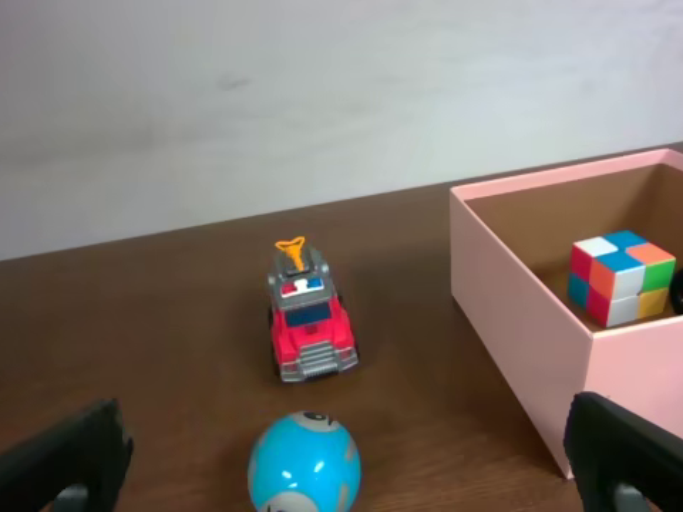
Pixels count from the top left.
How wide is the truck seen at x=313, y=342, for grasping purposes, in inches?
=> 2.3 inches.
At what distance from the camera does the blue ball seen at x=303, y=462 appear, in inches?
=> 8.9 inches.
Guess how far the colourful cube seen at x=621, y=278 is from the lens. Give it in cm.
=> 32.9 centimetres.
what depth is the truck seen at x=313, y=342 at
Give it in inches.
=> 12.9 inches.
